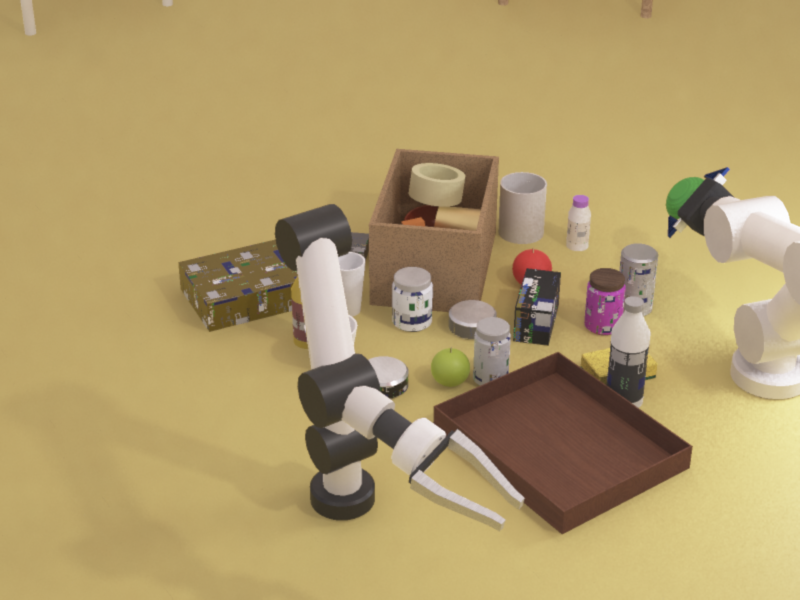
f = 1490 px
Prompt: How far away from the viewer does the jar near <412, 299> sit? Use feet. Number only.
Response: 8.6

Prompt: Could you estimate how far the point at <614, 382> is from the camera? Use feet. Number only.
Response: 8.0

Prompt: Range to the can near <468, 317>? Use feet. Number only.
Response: 8.6

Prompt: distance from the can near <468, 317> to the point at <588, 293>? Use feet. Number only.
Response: 0.7

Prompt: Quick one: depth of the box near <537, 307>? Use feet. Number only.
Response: 8.5

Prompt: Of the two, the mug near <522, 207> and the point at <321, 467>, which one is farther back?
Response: mug near <522, 207>

